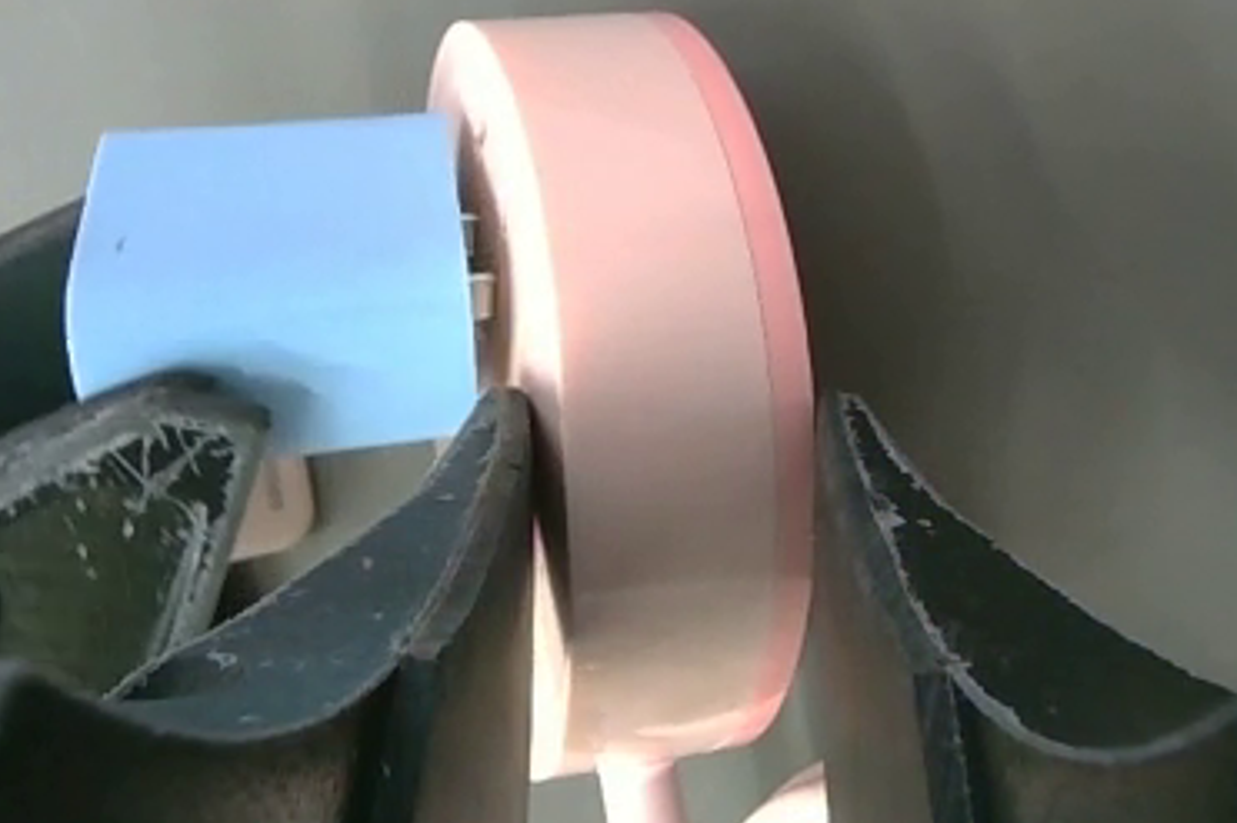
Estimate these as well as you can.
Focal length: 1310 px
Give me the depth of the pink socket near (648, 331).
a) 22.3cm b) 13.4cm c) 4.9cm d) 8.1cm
b
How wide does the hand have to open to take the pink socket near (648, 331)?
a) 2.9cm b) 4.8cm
a
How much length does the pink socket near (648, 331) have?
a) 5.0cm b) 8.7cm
b
